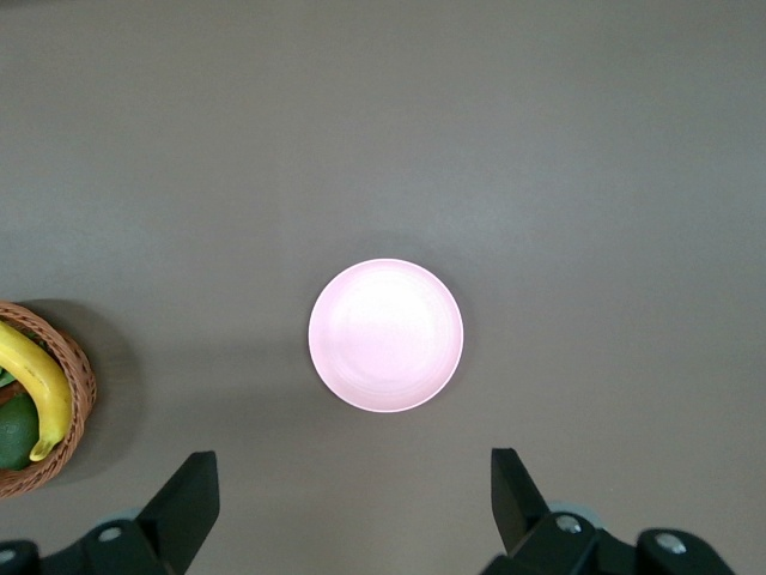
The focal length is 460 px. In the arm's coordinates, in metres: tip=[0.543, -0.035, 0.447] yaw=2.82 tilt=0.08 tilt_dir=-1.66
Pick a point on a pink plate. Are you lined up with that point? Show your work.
Pink plate: at (385, 337)
Where the gripper would land: (381, 323)
Error right in the image ≈ 0.006 m
Error up in the image ≈ -0.019 m
Image right, in the arm's axes = (cos(yaw), sin(yaw)) = (cos(2.82), sin(2.82)) = (-0.949, 0.316)
Image up, in the arm's axes = (-sin(yaw), cos(yaw)) = (-0.316, -0.949)
Move = error right · image right + error up · image up = 0.006 · (-0.949, 0.316) + (-0.019) · (-0.316, -0.949) = (0.000, 0.020) m
New position = tip + move = (0.543, -0.035) + (0.000, 0.020) = (0.543, -0.015) m
Length of the move = √(0.000² + 0.020²) = 0.02000 m
Lined up (within 0.02 m)? 0.02000 ≥ 0.02, so no
